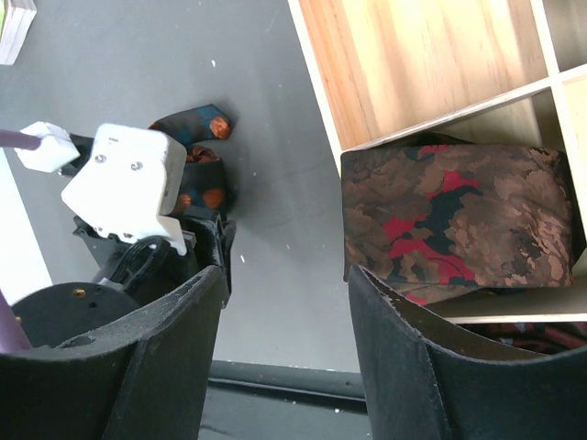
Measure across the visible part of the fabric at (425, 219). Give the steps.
Physical size ≈ 10.9 cm
Edges: (344, 222), (573, 214)
Apparent size = √((573 − 344)² + (222 − 214)²) = 229 px
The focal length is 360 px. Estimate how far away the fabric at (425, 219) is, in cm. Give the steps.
Depth = focal length × physical size ÷ apparent size = 360 × 10.9 ÷ 229 = 17.1 cm
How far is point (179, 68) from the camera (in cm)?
35.1
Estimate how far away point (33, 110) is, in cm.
56.3
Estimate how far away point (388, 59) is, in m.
0.232
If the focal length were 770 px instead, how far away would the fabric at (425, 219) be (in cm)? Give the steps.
Depth = focal length × physical size ÷ apparent size = 770 × 10.9 ÷ 229 = 36.7 cm
